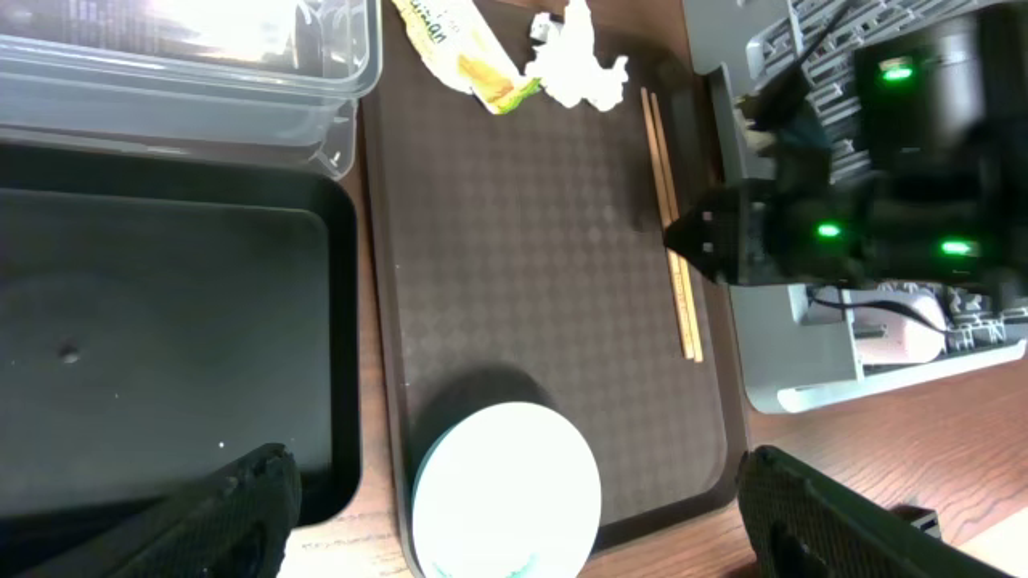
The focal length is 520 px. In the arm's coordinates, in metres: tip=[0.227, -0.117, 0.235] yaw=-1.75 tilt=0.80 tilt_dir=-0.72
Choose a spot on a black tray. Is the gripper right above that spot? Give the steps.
Black tray: at (526, 302)
Going straight down, the gripper lands at: (325, 419)
Offset right in the image: about 0.130 m
Offset up in the image: about 0.080 m
Image right, in the arm's axes = (cos(yaw), sin(yaw)) = (cos(-1.75), sin(-1.75)) = (-0.178, -0.984)
Image up, in the arm's axes = (-sin(yaw), cos(yaw)) = (0.984, -0.178)
Move = offset right * image right + offset up * image up = 0.130 * (-0.178, -0.984) + 0.080 * (0.984, -0.178) = (0.056, -0.142) m
New position = tip + move = (0.227, -0.117) + (0.056, -0.142) = (0.283, -0.259) m
Distance to move = sqrt(0.056^2 + (-0.142)^2) = 0.153 m
Lined up (within 0.02 m)? 0.153 >= 0.02, so no
